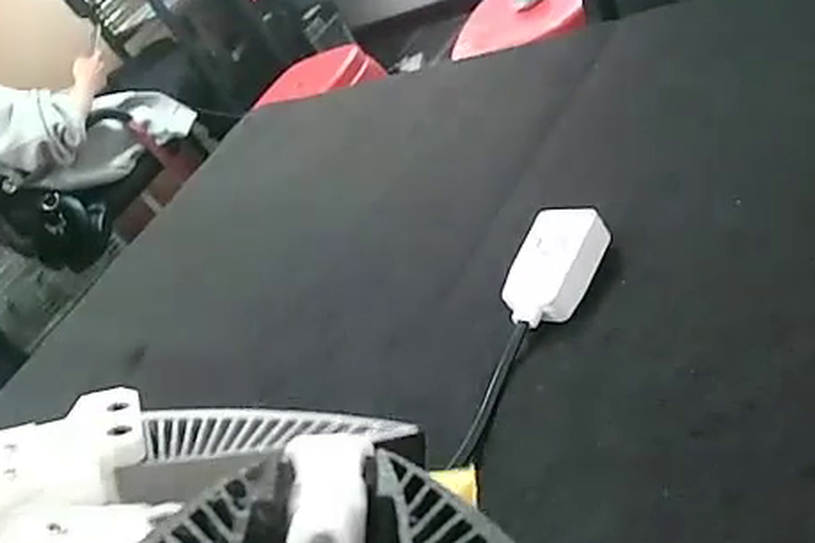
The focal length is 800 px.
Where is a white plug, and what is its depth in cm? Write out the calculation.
Location: (556, 263)
Endpoints: (526, 324), (583, 210)
Apparent span = √((583 - 526)² + (324 - 210)²) = 127 px
Physical span ≈ 5.6 cm
Distance = focal length × physical span / apparent span = 800 × 5.6 / 127 = 35.3 cm
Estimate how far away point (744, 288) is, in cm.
30.3
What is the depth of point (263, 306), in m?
0.503
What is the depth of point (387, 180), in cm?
51.4
